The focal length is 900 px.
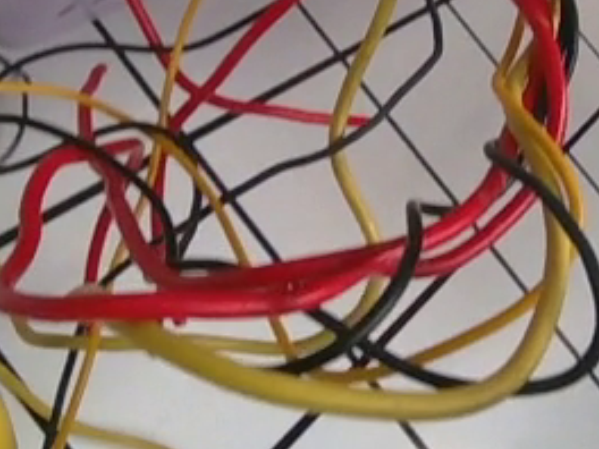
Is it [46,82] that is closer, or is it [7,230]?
[7,230]

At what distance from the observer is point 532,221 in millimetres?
414

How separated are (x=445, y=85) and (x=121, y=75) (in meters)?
0.171

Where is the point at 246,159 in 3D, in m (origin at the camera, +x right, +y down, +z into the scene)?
(-0.019, -0.024, 0.334)

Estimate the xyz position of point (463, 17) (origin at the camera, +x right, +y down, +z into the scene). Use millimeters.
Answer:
(87, -110, 462)

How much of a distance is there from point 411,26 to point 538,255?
12.5 centimetres

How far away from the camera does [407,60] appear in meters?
0.416

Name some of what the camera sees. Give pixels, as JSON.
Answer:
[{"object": "cables", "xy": [316, 298]}]

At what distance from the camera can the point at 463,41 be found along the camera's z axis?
45.0cm

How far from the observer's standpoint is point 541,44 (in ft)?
0.442

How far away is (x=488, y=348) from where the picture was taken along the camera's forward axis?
0.358 metres

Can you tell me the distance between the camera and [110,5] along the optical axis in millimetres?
316

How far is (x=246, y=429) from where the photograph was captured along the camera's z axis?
0.286 m

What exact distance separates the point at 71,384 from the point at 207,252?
6.5 centimetres

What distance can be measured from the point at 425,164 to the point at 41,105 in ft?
0.554

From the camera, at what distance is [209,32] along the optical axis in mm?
353
